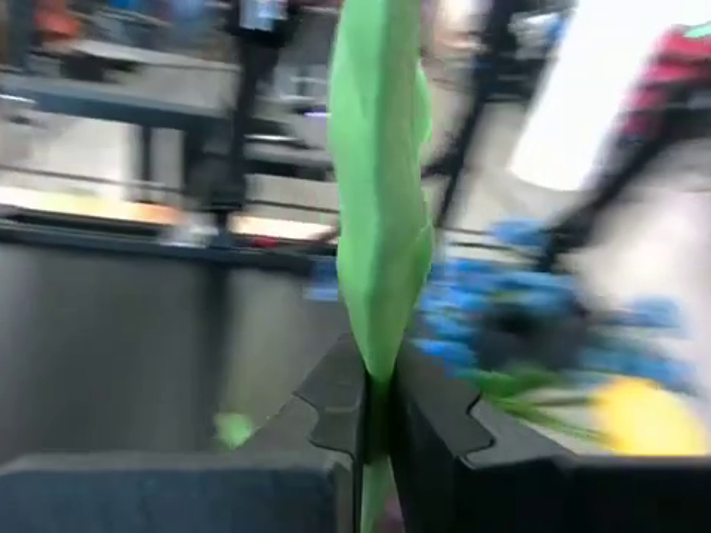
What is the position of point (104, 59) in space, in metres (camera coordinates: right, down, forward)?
(-0.615, -0.506, 1.137)

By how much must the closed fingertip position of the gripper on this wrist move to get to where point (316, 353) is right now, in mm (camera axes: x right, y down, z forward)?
(-58, 96, 530)

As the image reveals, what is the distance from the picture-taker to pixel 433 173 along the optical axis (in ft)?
2.637

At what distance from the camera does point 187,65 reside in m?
1.253

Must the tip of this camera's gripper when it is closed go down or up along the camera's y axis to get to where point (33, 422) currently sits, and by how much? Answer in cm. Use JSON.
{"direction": "down", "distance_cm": 13.5}

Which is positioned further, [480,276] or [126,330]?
[126,330]

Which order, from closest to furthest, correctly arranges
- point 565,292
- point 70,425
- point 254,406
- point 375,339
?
point 375,339
point 565,292
point 70,425
point 254,406

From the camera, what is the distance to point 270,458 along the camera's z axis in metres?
0.035

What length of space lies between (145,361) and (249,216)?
384 mm

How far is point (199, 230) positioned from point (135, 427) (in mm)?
402

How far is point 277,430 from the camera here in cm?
6.3

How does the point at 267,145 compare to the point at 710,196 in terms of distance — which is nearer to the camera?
the point at 267,145

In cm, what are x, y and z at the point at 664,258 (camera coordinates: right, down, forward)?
(230.4, -6.1, 368.9)

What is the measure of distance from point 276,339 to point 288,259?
0.659ft

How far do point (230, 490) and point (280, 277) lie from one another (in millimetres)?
755

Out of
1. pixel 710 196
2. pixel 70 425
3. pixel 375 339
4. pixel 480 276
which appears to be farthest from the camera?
pixel 710 196

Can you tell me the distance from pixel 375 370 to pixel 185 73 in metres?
1.350

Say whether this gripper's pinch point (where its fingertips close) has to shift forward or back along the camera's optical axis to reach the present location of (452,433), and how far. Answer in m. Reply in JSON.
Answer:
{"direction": "back", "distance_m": 0.046}

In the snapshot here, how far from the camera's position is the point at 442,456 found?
0.201 feet

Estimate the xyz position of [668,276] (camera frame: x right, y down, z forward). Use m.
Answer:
(2.174, 0.067, 3.432)

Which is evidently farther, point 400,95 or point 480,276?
point 480,276

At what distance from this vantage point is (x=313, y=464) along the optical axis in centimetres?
3.5

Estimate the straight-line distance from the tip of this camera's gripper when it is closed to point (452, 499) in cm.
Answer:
5.3

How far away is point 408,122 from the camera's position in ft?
0.248

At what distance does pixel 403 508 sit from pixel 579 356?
0.205 m

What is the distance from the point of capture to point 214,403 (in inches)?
20.77

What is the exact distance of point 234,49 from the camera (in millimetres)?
530
